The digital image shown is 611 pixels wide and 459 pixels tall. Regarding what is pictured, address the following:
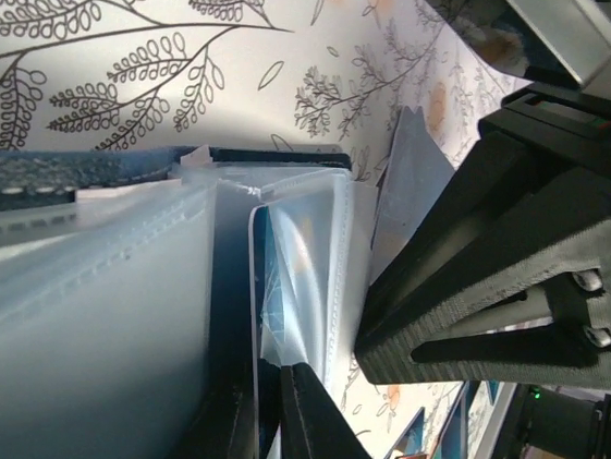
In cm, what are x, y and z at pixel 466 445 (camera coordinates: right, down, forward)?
(11.8, 15.9, 36.2)

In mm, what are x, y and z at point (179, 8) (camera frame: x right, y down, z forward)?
(-23, -40, 82)

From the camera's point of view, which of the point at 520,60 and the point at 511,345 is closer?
the point at 520,60

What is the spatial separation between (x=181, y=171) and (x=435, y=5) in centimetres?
8.8

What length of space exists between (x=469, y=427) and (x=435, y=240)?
0.27 m

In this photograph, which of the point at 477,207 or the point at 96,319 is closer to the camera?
the point at 96,319

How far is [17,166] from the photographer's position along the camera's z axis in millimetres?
61

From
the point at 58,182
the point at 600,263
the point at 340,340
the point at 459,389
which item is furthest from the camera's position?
the point at 459,389

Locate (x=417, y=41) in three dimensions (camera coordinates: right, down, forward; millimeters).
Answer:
(40, -68, 173)

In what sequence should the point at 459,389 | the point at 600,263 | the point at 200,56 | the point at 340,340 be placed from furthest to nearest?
the point at 459,389 > the point at 340,340 > the point at 600,263 > the point at 200,56

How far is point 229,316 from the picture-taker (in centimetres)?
9.6

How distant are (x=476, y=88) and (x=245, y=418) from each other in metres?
0.21

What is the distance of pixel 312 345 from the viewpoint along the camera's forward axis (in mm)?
120

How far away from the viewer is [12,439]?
6.0 centimetres

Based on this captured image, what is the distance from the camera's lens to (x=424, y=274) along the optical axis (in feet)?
0.48

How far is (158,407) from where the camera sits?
0.277ft

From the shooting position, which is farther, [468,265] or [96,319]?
[468,265]

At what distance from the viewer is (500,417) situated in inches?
18.44

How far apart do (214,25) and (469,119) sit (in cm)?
18.1

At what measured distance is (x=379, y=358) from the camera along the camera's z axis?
14.2cm

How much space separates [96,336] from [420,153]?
0.481ft

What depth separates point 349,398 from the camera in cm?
17.2
